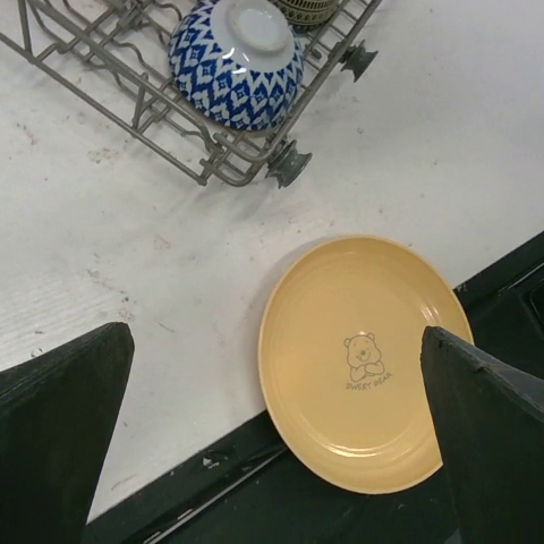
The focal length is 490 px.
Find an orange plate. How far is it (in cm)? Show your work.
Location: (359, 297)
Edge pixels: (329, 481), (389, 241)
Apparent size = √((389 - 329)² + (481 - 241)²) = 247 px
Physical size ≈ 19.7 cm
Distance = focal length · physical size / apparent size = 490 · 19.7 / 247 = 39.1 cm
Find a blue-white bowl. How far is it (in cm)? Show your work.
Location: (236, 56)
Edge pixels: (170, 65), (302, 65)
Apparent size = 302 - 170 = 132 px
Physical size ≈ 10.5 cm
Distance = focal length · physical size / apparent size = 490 · 10.5 / 132 = 39.0 cm
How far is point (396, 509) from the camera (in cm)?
38.7
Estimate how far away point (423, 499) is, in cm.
39.8
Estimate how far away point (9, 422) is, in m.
0.086
